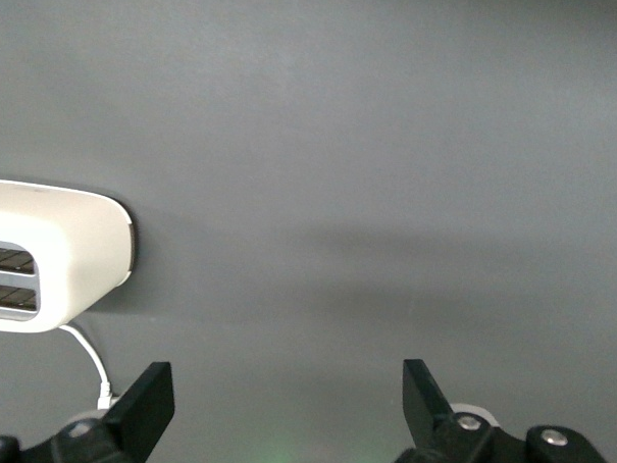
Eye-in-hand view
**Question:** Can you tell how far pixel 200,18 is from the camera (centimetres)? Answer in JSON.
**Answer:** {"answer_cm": 48.9}

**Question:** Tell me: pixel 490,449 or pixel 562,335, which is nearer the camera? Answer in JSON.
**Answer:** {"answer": "pixel 490,449"}

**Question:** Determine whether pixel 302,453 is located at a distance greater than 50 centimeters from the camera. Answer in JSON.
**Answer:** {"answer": true}

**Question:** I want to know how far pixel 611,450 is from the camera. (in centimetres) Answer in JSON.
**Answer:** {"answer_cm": 62.1}

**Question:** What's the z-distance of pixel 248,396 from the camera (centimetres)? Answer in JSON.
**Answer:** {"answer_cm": 62.3}

